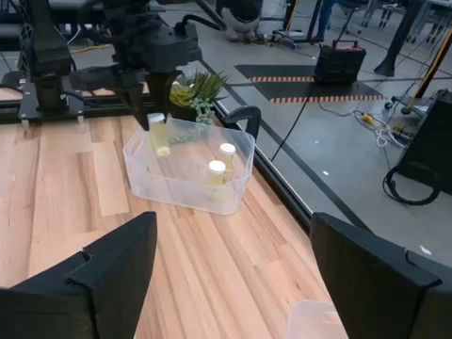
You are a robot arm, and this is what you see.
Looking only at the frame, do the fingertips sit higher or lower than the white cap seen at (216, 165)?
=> lower
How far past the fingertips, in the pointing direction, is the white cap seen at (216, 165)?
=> 14.0 inches
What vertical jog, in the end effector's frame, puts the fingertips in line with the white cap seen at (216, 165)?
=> 4.1 inches down
